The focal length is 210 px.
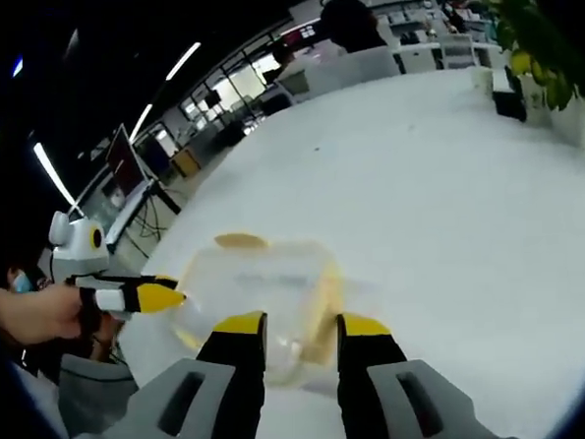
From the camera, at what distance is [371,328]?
0.08m

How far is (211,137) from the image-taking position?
4704 mm

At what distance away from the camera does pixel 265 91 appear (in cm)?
433.5

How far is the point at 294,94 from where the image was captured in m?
1.91

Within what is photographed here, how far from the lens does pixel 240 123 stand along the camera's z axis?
184.80 inches

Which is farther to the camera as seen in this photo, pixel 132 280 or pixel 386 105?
pixel 386 105

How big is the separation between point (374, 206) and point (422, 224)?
0.07m

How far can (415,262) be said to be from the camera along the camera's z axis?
0.559 feet

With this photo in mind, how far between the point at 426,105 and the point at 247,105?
5.15 meters

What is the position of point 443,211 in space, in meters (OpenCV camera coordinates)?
(0.167, -0.010, 0.186)

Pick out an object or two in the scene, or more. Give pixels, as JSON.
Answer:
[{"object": "container", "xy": [261, 284]}]

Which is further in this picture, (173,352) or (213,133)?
(213,133)

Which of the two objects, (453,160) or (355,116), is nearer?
(453,160)

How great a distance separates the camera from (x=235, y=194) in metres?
0.48

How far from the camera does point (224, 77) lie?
4.51m

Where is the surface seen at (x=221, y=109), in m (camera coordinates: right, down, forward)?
(-1.864, -2.873, 4.687)

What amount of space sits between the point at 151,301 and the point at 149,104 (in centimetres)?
640.4

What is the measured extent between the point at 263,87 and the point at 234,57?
4.180 feet
